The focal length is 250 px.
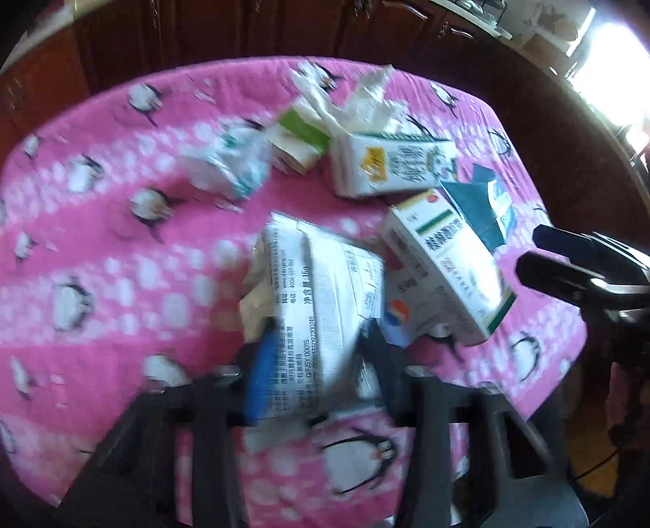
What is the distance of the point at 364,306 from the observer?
12.0 cm

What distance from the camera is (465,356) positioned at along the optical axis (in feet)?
0.541

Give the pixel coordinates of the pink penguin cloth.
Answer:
(101, 264)

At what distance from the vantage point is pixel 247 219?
18.0cm

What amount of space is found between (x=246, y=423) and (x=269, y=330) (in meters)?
0.043

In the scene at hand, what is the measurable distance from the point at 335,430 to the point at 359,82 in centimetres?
25.5

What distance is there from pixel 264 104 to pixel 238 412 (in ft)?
0.877

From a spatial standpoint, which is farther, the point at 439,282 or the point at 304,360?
the point at 439,282

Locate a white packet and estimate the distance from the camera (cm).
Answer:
[320, 284], 11.4 cm

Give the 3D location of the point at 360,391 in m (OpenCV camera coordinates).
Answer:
(0.018, 0.059, 0.106)

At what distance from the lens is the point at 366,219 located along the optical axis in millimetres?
199

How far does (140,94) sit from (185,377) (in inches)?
11.10

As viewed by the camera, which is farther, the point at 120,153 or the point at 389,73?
the point at 120,153

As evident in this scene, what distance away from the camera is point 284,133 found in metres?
0.189

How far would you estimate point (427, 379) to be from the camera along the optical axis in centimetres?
7.1

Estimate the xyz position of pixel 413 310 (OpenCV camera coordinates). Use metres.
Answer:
(0.060, 0.029, 0.154)

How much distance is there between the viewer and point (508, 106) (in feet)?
2.724

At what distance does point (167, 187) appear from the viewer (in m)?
0.178

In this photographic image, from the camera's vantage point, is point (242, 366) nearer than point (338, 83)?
Yes
